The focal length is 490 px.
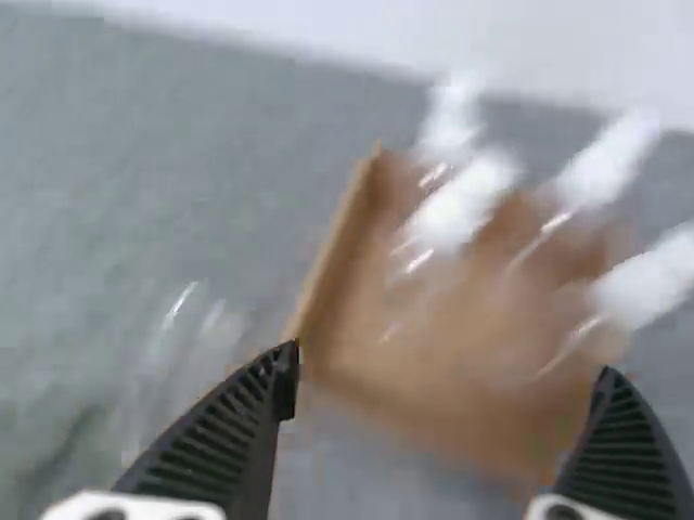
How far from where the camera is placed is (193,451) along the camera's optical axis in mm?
88

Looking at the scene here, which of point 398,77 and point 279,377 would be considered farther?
point 398,77

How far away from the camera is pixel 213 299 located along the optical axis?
0.343m

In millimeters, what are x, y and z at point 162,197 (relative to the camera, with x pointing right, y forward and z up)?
(-153, 387, 50)

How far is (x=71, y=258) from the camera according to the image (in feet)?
1.152

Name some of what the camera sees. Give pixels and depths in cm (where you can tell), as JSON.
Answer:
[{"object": "box", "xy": [335, 249], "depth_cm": 32.9}, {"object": "capped bottles", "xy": [466, 199]}]

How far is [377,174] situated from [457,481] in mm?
220

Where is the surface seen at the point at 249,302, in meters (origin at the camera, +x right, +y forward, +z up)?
(-0.075, 0.344, -0.030)

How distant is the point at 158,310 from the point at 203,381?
62 mm

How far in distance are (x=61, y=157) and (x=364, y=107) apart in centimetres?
26.1

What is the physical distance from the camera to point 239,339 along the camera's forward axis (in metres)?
0.328

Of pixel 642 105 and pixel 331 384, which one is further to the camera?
pixel 642 105

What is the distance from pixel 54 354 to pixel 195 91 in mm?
261

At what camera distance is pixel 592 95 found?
0.452m

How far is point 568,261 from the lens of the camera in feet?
1.171

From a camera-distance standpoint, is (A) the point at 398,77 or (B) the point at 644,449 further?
(A) the point at 398,77

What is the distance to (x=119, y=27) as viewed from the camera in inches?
19.32

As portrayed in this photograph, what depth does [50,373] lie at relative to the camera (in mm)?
302
